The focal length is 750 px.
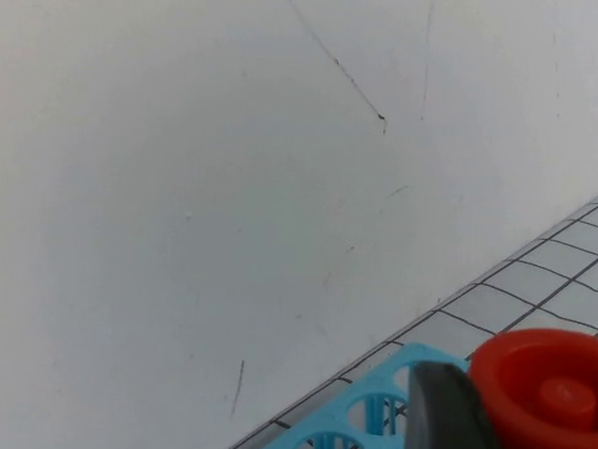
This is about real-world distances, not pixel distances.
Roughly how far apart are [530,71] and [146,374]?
315 mm

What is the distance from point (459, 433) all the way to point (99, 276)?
207 millimetres

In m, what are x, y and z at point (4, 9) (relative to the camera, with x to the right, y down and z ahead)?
(-0.090, -0.066, 0.228)

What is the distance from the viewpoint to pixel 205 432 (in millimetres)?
338

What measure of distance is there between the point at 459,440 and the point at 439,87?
34.3cm

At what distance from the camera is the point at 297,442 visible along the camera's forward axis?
0.938 feet

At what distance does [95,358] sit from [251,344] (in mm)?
85

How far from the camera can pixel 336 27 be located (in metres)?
0.340

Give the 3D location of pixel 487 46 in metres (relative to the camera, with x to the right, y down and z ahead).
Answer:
(0.107, -0.102, 0.438)

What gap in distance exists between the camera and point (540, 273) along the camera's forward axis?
0.505m

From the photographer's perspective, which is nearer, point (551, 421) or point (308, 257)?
point (551, 421)

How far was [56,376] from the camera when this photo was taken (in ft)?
0.891

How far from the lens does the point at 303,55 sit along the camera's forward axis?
32.9cm

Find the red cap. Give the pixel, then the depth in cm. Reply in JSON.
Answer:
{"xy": [570, 422], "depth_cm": 10.3}

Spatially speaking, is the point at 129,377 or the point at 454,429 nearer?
the point at 454,429

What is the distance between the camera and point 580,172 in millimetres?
574

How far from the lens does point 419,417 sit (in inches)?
3.86

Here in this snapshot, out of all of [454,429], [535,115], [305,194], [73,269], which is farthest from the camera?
[535,115]
